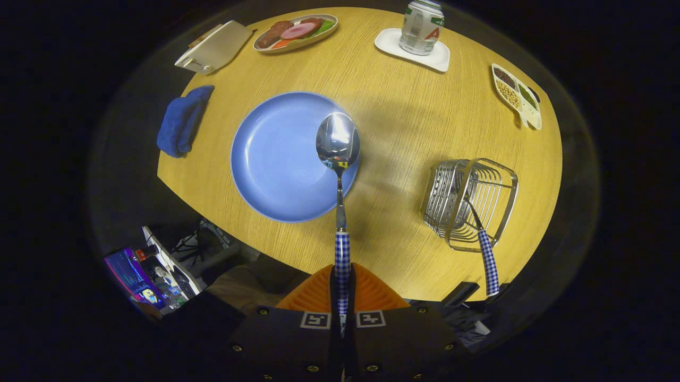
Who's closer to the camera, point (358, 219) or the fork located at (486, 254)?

the fork located at (486, 254)

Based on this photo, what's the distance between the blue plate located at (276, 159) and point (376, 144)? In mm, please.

151 millimetres

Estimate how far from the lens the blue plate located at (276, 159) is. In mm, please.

249 millimetres

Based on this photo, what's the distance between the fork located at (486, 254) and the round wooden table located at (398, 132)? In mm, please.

207 millimetres

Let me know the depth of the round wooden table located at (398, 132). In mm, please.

219 millimetres

